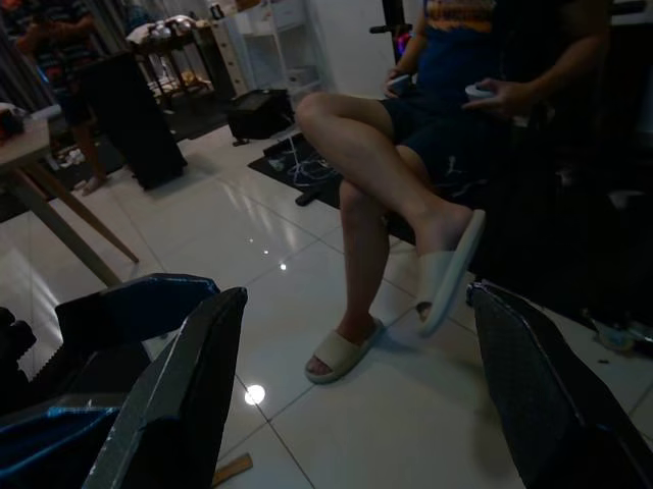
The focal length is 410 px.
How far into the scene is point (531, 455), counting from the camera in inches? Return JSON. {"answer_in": 3.1}
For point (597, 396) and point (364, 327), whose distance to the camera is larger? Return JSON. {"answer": "point (364, 327)"}
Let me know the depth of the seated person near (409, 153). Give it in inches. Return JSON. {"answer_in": 35.2}
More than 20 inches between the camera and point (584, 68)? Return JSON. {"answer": true}
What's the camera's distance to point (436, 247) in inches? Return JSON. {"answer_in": 28.3}
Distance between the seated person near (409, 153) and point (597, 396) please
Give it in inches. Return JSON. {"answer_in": 33.8}
